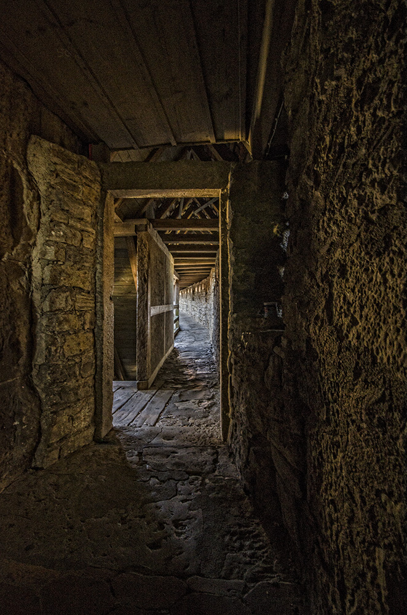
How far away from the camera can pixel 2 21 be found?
1.40 metres

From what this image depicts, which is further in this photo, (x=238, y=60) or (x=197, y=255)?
(x=197, y=255)

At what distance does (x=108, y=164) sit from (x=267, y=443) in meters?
2.83

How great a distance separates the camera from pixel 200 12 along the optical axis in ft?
4.49

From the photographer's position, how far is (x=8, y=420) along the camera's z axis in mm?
1789

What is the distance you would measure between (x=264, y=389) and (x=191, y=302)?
17.5m

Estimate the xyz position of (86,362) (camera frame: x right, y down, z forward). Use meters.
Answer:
(-1.10, 0.52, 2.28)

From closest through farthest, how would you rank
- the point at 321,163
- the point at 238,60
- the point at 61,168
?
the point at 321,163, the point at 238,60, the point at 61,168

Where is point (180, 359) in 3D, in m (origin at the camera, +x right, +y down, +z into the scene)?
(-0.64, 1.44, 6.67)

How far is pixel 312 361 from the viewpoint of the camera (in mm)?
1104

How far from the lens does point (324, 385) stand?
99cm

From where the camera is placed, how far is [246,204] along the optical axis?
6.95 ft

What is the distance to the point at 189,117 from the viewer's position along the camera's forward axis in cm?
212

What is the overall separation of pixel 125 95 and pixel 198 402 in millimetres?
3508

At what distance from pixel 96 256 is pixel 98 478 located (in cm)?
191

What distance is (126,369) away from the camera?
21.0 feet

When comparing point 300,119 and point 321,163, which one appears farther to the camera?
point 300,119

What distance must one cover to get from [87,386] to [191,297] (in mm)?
16541

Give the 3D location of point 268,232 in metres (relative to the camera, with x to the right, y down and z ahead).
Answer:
(0.56, -0.65, 2.10)

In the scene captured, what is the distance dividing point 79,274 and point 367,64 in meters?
2.24

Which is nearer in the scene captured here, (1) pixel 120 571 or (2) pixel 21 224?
(1) pixel 120 571

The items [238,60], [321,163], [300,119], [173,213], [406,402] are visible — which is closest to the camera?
[406,402]

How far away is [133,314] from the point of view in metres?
6.06
